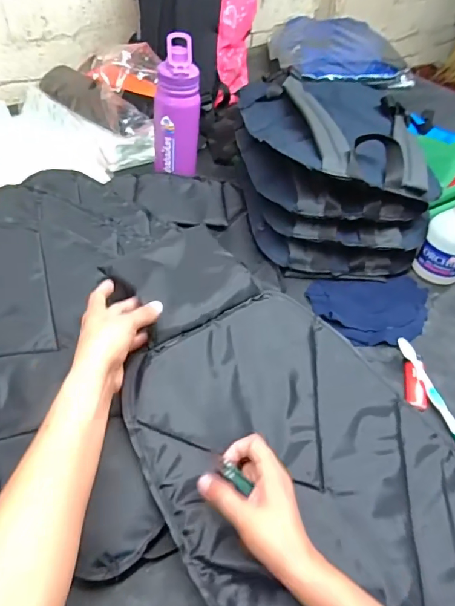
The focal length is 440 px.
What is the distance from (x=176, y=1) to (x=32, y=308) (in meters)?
0.786

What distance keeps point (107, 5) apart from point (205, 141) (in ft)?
1.540

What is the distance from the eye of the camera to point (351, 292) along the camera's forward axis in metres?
0.672

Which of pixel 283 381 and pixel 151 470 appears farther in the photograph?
pixel 283 381

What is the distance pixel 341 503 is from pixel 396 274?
380 mm

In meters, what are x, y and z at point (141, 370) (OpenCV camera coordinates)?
(-0.092, 0.072, 0.467)

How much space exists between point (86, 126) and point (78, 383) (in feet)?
2.317

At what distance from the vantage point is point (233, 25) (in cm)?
96.9

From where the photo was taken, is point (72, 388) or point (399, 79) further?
point (399, 79)

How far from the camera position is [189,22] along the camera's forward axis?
95.5 cm

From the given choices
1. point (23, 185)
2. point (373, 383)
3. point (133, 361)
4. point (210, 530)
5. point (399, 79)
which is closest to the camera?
point (210, 530)

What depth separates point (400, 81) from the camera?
1183 millimetres

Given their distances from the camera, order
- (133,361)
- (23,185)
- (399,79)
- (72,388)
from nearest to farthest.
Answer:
(72,388), (133,361), (23,185), (399,79)

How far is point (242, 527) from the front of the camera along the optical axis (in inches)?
14.61

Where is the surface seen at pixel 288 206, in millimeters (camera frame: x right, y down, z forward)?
(90, -142, 645)

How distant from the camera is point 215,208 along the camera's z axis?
73.1cm

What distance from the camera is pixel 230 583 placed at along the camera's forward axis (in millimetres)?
385

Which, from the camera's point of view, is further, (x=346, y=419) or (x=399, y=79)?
(x=399, y=79)

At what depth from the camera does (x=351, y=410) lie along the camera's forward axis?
1.679ft

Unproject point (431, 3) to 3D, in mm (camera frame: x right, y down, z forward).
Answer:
(806, -1182, 1725)

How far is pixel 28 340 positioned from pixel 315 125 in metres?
0.517

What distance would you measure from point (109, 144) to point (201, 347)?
0.553 metres

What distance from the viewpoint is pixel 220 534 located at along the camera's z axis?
1.343ft
